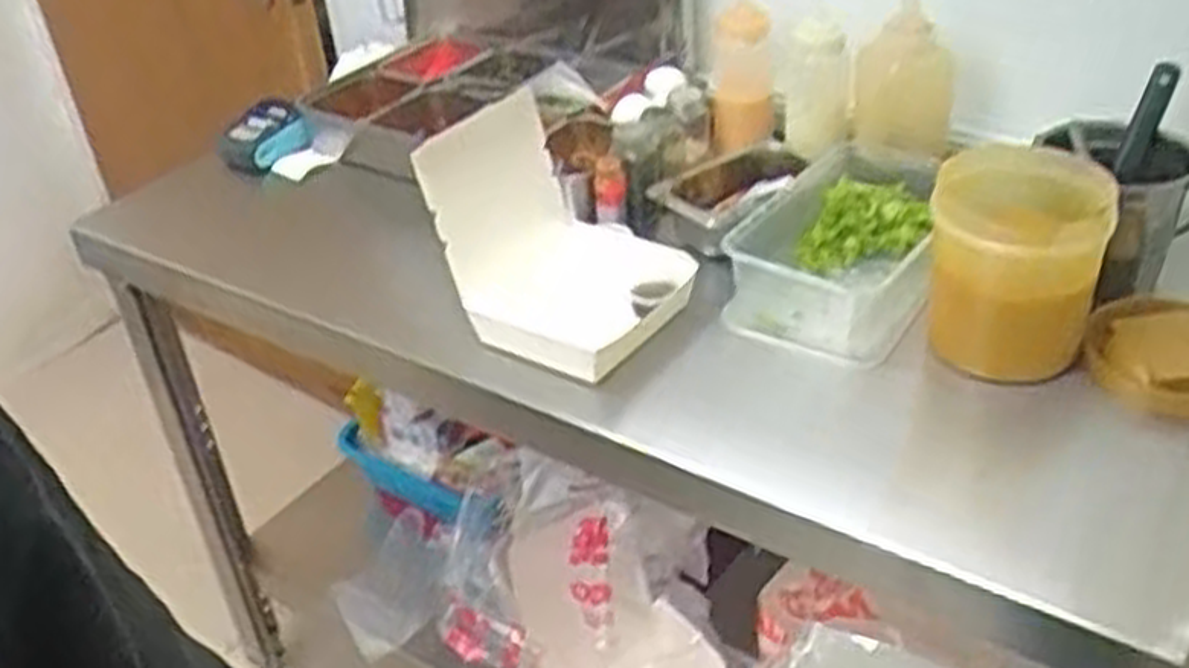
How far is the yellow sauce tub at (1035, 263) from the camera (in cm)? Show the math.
Edges: (1023, 145), (1023, 383)
Physical size ≈ 19.4 cm
Apparent size = 383 − 145 = 238 px
Focal length ≈ 1190 px
Depth = focal length × physical size ÷ apparent size = 1190 × 19.4 ÷ 238 = 97.0 cm
